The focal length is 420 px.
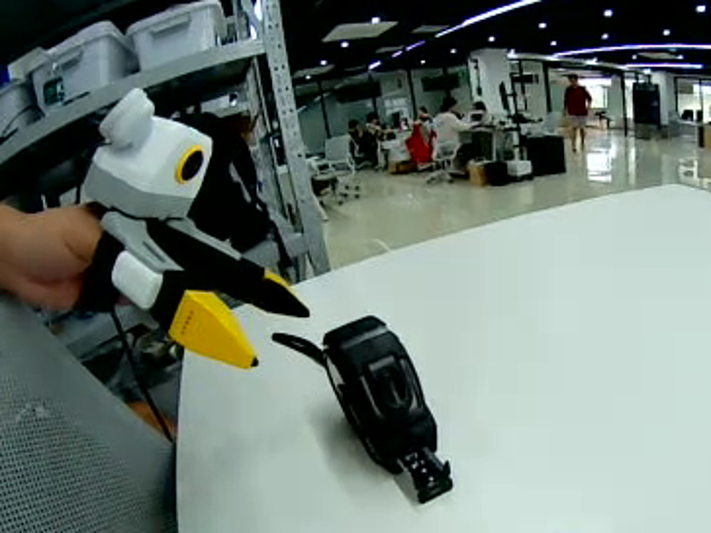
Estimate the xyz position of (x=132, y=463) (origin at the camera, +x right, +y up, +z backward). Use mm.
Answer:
(-183, -140, -265)

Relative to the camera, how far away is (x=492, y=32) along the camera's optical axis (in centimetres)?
545.3

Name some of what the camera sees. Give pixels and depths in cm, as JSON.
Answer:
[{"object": "tape measure", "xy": [382, 390], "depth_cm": 23.2}]

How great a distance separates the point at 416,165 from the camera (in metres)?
5.483

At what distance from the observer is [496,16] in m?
5.074

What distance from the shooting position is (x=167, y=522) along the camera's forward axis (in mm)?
251

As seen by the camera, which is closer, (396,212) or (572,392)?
(572,392)

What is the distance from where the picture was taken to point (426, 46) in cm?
567.0

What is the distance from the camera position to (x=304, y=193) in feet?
3.472

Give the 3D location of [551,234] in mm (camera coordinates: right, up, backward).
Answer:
(299, 59, -593)

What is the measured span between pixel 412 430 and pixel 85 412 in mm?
244

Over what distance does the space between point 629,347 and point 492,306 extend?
0.508 ft

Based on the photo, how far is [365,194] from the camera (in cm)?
509.4

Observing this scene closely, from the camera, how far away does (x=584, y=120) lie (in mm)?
5035

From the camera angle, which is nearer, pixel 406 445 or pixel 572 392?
pixel 406 445

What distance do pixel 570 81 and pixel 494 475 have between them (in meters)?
6.514

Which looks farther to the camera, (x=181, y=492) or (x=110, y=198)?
(x=181, y=492)

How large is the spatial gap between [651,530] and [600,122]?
6.379 metres
